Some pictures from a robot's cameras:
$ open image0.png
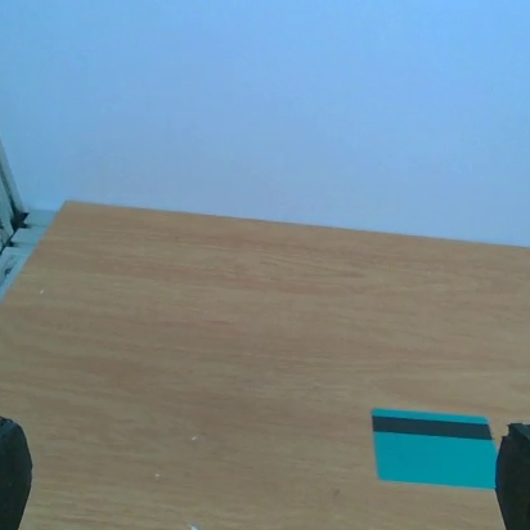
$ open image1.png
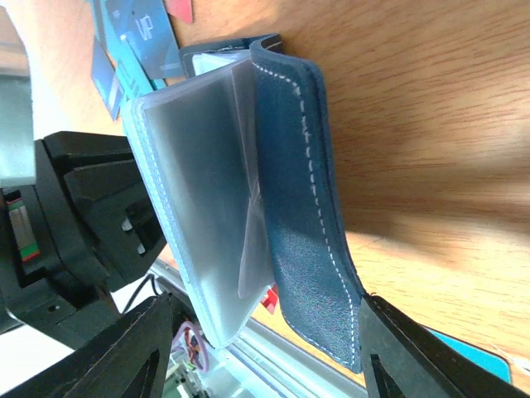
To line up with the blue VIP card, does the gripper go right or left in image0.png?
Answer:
right
